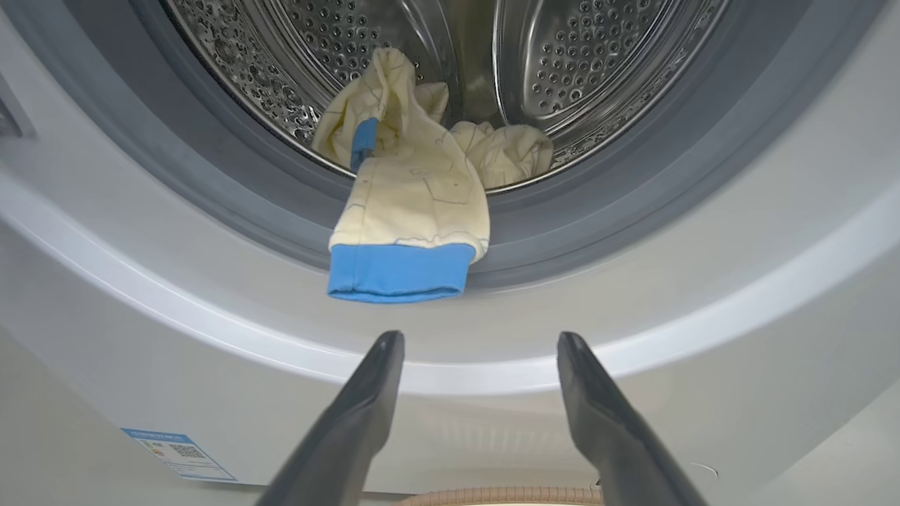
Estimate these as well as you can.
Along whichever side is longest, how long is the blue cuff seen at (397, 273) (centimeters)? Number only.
6.6
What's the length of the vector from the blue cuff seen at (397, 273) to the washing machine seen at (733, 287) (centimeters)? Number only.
18.3
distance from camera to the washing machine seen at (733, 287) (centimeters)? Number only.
22.2
